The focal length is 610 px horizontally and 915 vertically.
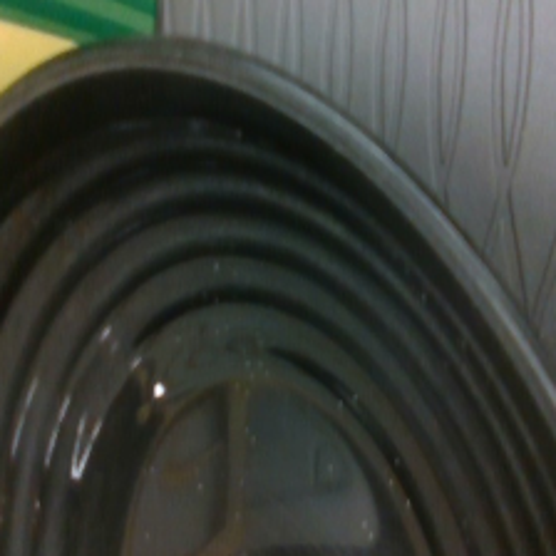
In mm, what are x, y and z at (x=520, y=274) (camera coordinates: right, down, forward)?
(38, 0, 100)

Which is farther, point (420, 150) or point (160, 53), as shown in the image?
point (420, 150)

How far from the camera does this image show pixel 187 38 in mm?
126

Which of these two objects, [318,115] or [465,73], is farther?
[465,73]

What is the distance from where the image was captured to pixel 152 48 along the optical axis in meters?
0.075

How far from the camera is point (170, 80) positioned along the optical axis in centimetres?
7.6

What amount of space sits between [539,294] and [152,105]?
63 mm

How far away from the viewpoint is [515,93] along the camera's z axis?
0.326 feet

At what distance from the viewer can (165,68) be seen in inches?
2.91

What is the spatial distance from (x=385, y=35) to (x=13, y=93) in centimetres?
6.1

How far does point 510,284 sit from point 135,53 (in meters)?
0.064

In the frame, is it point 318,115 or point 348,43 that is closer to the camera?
point 318,115

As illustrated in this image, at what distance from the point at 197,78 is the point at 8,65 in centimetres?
4.5

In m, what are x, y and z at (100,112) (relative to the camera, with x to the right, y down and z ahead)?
(-0.026, -0.016, 0.087)

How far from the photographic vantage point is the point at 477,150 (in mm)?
102

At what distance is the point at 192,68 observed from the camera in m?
0.072

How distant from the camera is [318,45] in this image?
113 millimetres

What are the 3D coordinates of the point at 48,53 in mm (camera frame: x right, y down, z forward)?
(-41, -26, 107)

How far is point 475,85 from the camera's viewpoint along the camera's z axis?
102mm
